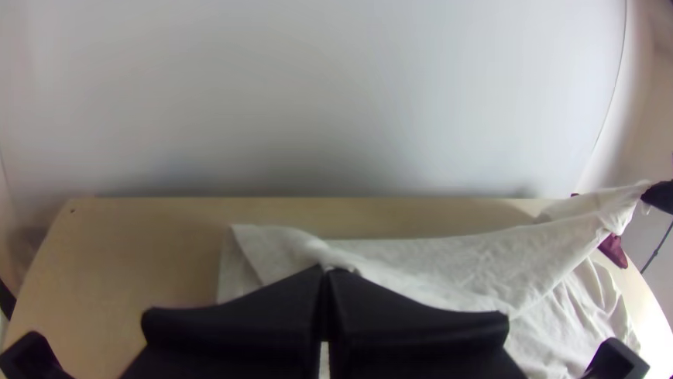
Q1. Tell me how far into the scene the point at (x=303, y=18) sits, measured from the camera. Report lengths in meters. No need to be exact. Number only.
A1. 0.30

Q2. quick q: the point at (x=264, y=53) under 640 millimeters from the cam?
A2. Yes.

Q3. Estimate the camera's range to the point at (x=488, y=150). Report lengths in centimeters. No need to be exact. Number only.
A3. 53

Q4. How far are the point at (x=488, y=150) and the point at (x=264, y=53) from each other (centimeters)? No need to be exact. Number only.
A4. 49

